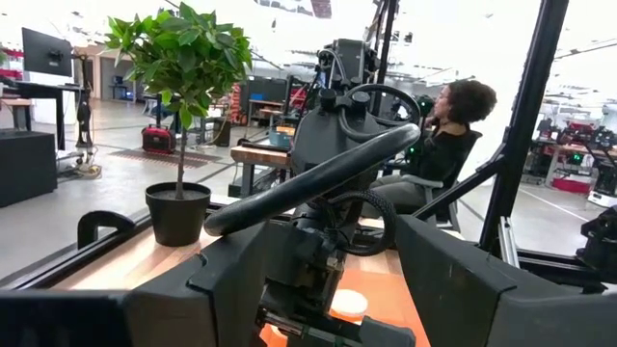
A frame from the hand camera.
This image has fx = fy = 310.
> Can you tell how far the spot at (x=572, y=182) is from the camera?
4.97 m
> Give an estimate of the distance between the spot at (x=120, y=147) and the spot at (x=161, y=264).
5.34 m
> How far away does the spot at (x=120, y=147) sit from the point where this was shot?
5.02 m
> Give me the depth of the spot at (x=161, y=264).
0.53 m
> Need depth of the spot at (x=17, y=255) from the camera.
1.90 m
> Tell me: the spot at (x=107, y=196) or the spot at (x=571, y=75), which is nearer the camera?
The spot at (x=107, y=196)
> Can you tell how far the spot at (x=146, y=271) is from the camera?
0.51 m
